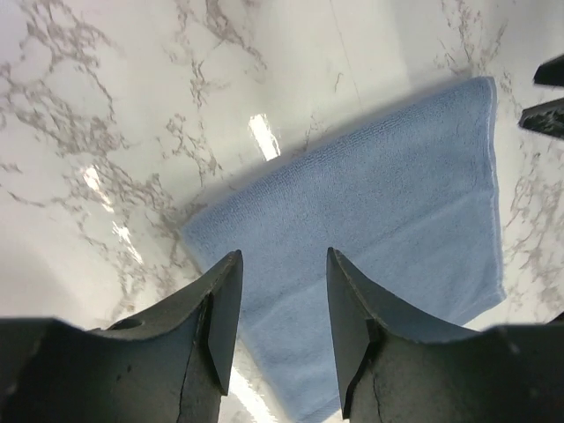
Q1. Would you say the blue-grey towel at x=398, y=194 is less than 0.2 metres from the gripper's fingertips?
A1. yes

